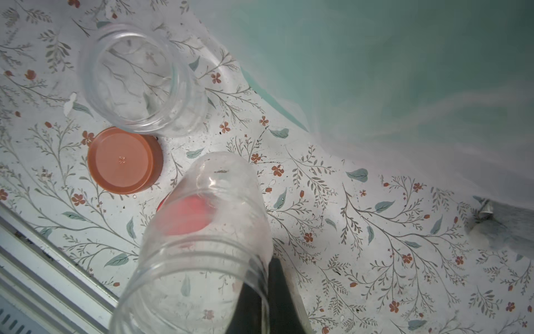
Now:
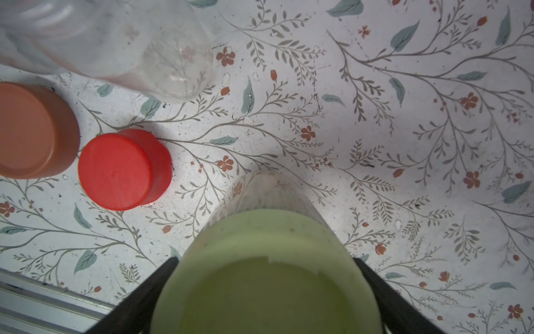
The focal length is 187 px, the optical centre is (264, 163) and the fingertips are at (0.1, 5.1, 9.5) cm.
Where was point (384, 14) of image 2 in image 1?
[377, 188]
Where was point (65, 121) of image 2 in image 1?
[157, 165]
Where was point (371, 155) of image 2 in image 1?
[341, 267]
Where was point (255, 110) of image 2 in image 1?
[282, 209]
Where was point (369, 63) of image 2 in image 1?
[359, 211]
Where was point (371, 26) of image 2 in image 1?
[367, 191]
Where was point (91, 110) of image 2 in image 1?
[176, 162]
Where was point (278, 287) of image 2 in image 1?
out of view
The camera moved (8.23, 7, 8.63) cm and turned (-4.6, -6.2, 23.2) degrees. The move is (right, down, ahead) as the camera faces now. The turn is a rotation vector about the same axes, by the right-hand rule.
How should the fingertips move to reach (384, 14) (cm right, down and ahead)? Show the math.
In image 1: (377, 188)
Lens distortion: small, but non-square pixels can throw off triangulation
Depth: about 17.6 cm
Right of the camera: about 11.3 cm
Down from the camera: about -13.1 cm
From the fingertips = (right, down, depth) - fingertips = (11.3, -13.1, 17.6) - (0.1, 5.1, 9.5) = (11.2, -18.2, 8.1) cm
Is that point where the fingertips would close? no
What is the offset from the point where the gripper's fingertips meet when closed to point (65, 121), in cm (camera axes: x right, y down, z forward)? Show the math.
In image 1: (157, 165)
Lens distortion: small
Without the rotation = (157, 165) rotated by (4.6, 6.2, -23.2) degrees = (188, 186)
Disparity in x = 188 - 65 = 123 px
Pixels from centre = 188 - 264 = -76 px
Depth = (focal length * move right - pixels from centre * move ahead) / disparity = (187 * 8.23 - (-76) * 8.63) / 123 = (1539.01 - (-655.88)) / 123 = 2194.89 / 123 = 17.8 cm
Right of the camera: about -19.1 cm
Down from the camera: about -3.7 cm
From the fingertips = (right, down, depth) - fingertips = (-19.1, -3.7, 17.8) - (0.1, 5.1, 9.5) = (-19.2, -8.8, 8.3) cm
Is that point where the fingertips would close? no
